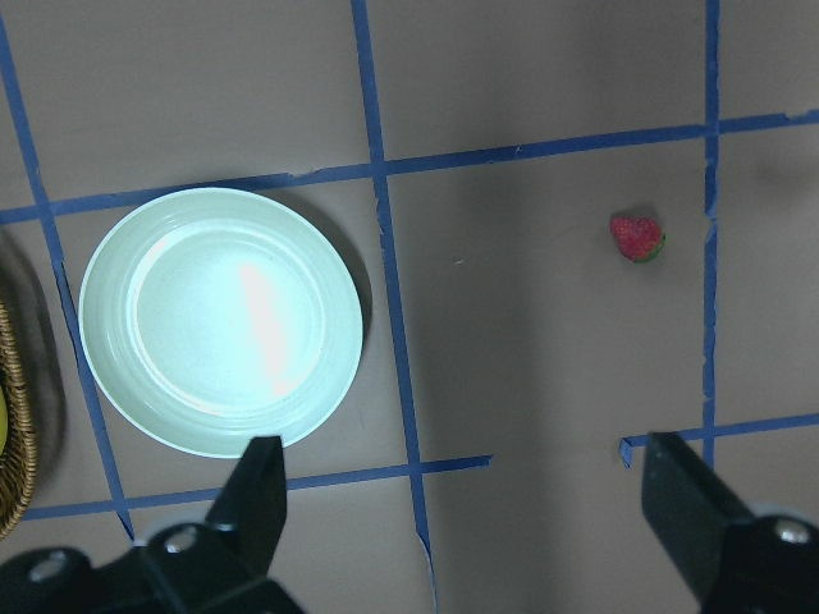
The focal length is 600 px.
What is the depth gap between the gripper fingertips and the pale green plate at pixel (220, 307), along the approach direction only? 0.277 metres.
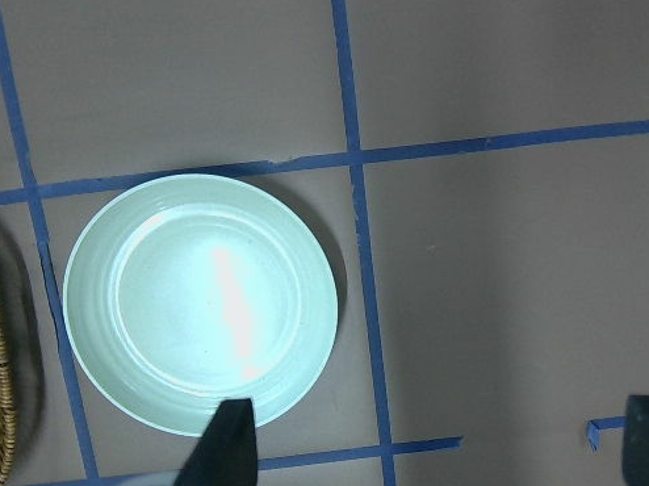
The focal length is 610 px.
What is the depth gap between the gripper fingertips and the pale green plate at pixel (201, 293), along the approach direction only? 0.299 metres.
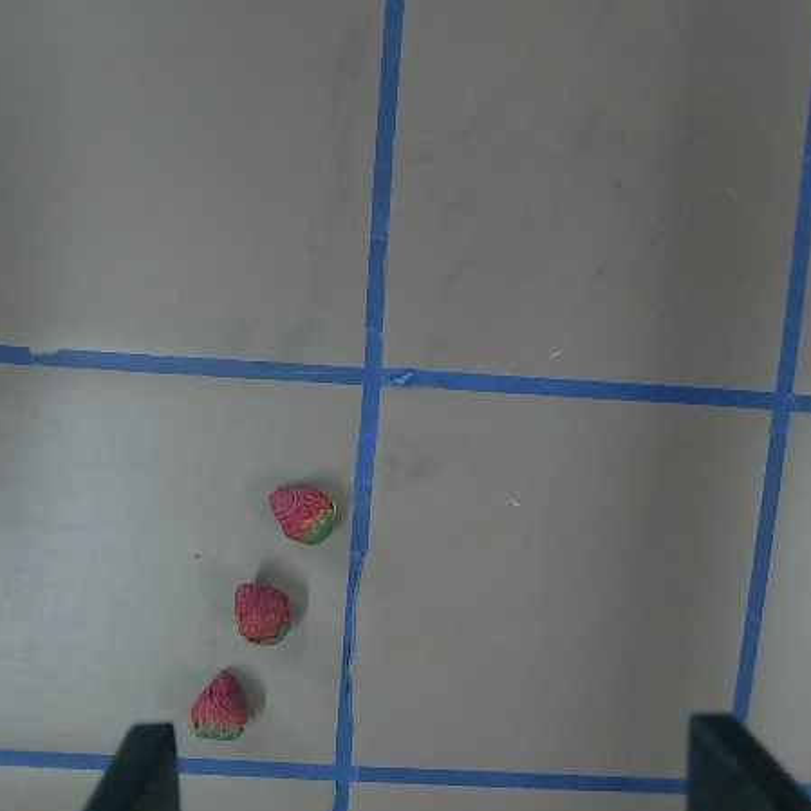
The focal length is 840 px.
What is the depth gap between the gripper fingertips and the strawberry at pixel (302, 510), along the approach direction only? 0.292 metres.
